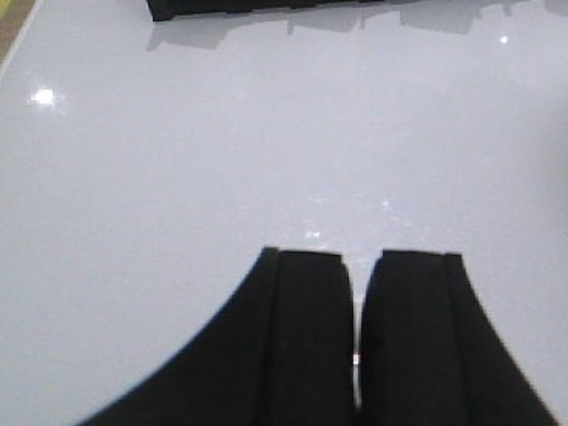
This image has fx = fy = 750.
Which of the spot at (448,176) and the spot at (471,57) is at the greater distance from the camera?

the spot at (471,57)

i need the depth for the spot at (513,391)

3.4 inches

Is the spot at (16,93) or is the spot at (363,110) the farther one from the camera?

the spot at (16,93)

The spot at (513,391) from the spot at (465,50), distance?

20.8 inches

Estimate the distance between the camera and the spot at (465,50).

22.8 inches

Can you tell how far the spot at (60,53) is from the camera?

26.3 inches

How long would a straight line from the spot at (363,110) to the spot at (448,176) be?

3.7 inches

